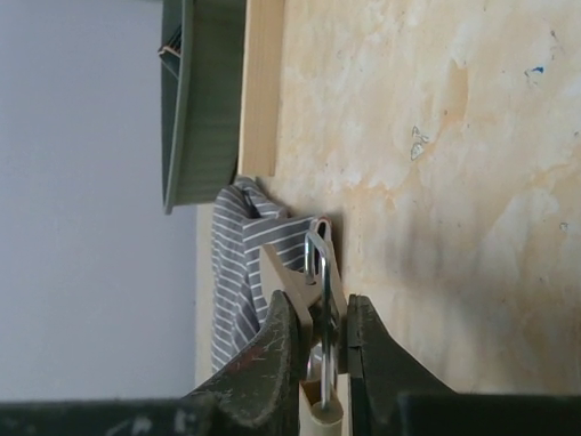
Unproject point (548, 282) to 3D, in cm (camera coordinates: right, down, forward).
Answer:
(6.2, 1.6, 11.2)

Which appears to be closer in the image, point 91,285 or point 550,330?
point 550,330

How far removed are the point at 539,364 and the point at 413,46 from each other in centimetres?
11.9

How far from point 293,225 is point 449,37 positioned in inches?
5.41

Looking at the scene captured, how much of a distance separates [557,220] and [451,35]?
0.247ft

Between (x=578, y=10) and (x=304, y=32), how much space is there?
215mm

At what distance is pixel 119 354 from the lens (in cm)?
79.0

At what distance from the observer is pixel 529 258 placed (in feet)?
0.39

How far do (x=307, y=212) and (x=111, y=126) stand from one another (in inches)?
24.70

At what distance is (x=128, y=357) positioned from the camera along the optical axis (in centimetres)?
79.3

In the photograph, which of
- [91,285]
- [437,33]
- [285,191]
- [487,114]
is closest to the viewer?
[487,114]

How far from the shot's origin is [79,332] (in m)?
0.78

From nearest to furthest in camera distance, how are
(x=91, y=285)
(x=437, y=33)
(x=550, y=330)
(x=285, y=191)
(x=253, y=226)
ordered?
1. (x=550, y=330)
2. (x=437, y=33)
3. (x=253, y=226)
4. (x=285, y=191)
5. (x=91, y=285)

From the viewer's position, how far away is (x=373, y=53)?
0.21m

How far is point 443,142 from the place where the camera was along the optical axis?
15.8 centimetres

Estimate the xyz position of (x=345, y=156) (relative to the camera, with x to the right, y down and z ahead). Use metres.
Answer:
(0.027, -0.029, 0.236)

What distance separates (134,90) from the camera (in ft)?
2.75

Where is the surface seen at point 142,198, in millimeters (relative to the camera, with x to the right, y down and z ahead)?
(-234, -31, 823)

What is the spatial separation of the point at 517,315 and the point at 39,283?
780 millimetres

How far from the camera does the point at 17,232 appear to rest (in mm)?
770

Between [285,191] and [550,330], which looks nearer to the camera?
[550,330]

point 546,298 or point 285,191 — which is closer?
point 546,298

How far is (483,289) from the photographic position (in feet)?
0.45
